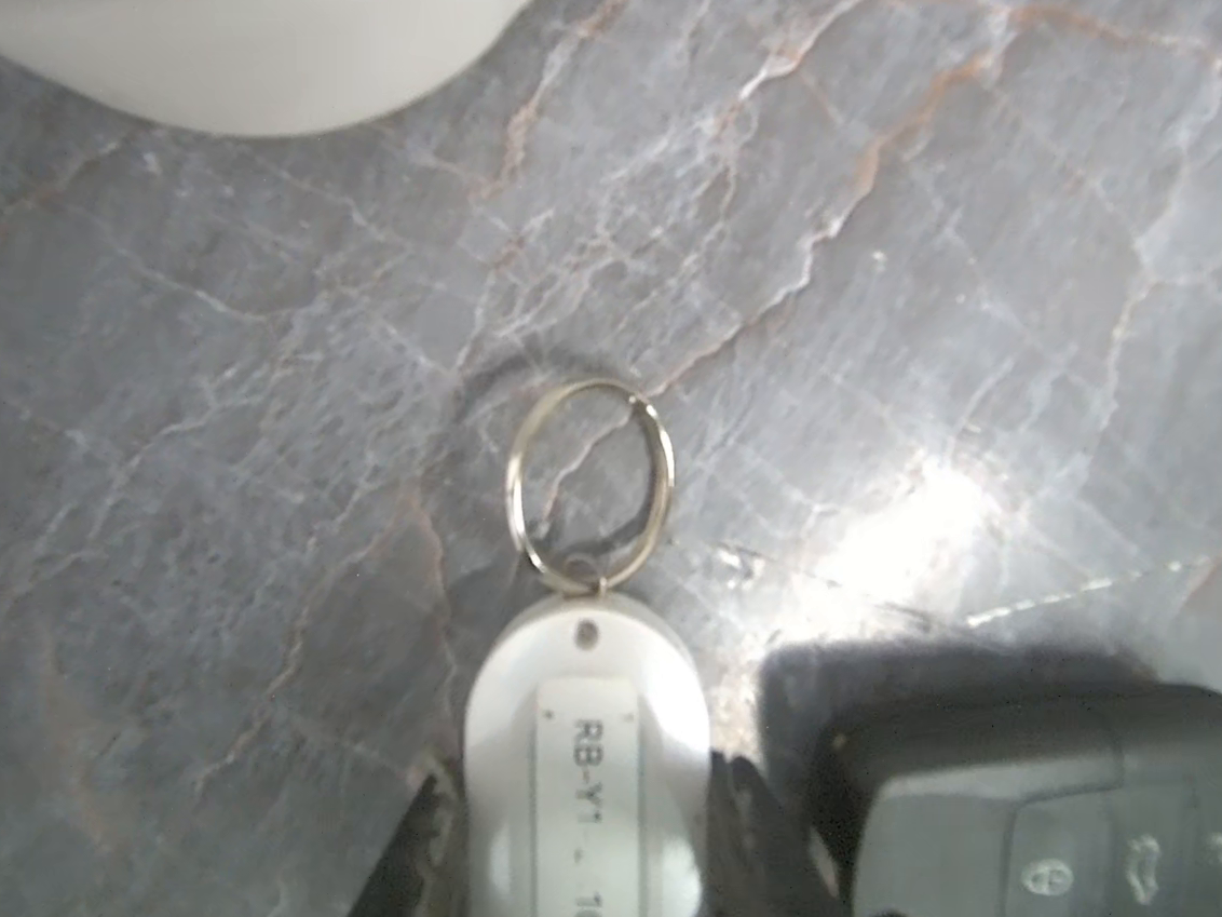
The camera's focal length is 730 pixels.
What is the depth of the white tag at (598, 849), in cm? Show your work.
Physical span ≈ 1.3 cm
Edges: (534, 849), (640, 849)
Apparent span = 640 - 534 = 106 px
Distance = focal length · physical span / apparent span = 730 · 1.3 / 106 = 9.0 cm
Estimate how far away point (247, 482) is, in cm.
9.5
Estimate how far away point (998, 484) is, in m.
0.107
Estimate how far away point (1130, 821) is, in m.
0.093
